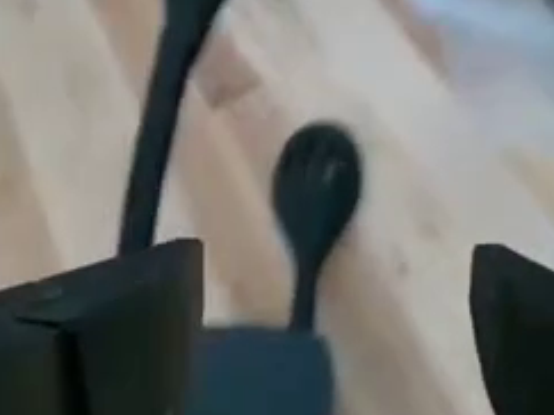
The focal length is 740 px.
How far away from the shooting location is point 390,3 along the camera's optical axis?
0.487m

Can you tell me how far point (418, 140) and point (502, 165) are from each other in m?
0.051

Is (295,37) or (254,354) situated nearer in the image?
(254,354)

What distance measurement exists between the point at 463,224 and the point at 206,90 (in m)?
0.198

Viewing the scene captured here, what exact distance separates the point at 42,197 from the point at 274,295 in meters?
0.186

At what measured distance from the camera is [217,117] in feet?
1.601

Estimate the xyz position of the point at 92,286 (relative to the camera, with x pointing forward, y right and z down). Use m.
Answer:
(0.083, -0.021, 0.009)

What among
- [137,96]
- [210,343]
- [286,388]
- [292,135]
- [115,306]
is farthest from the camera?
[137,96]

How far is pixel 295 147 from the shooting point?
0.452 meters

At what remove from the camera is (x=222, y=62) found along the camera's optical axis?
50.7cm

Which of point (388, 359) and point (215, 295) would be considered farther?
point (215, 295)

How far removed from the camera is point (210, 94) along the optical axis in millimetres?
498

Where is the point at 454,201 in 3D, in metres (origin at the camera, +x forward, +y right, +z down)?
(0.416, 0.099, -0.004)

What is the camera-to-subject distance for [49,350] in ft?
0.205

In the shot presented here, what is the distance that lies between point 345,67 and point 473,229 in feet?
0.453

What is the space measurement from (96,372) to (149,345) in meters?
0.012

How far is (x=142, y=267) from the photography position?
9.2 centimetres

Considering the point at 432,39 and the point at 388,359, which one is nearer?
the point at 388,359

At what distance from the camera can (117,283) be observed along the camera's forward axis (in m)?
0.084

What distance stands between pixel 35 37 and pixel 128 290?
540 millimetres

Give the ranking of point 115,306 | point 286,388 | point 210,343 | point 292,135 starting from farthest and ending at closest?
point 292,135, point 210,343, point 286,388, point 115,306

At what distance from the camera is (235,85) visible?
49.6cm

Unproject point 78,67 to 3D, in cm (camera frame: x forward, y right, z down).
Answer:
(54.6, -14.9, -10.5)
